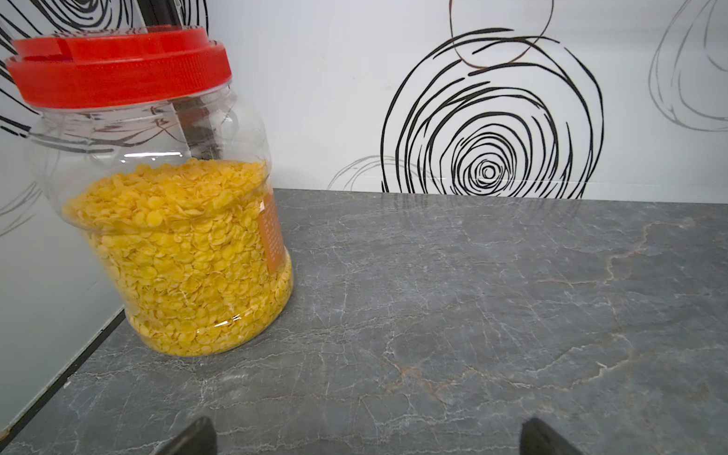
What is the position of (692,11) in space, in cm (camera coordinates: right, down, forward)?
(37.8, -23.1, 37.0)

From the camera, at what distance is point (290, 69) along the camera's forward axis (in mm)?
458

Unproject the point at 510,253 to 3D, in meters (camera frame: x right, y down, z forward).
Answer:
(0.164, 0.028, 0.345)

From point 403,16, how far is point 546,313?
0.367 m

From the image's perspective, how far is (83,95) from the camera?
0.159 meters

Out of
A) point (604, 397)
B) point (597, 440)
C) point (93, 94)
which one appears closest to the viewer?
point (93, 94)

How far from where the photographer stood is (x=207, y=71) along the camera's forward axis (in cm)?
18.8

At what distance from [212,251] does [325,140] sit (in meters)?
0.319

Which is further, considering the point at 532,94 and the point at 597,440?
the point at 532,94

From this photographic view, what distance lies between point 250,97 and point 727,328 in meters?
0.588

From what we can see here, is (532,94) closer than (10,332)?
No

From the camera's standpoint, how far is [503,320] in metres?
0.269

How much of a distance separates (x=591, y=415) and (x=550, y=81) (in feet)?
1.256

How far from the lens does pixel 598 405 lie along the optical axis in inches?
8.12

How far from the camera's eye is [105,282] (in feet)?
1.124

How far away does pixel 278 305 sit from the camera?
26.9 cm

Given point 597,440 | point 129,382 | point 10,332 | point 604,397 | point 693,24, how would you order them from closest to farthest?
point 597,440, point 604,397, point 129,382, point 10,332, point 693,24

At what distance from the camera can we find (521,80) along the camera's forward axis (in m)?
0.427

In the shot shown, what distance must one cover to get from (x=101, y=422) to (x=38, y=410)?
5.3 cm

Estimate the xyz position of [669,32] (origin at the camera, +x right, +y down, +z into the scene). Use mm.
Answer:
(363, -216, 381)

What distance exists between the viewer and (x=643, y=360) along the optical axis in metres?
0.233

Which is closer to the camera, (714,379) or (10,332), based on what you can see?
(714,379)

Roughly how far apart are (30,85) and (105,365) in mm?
196
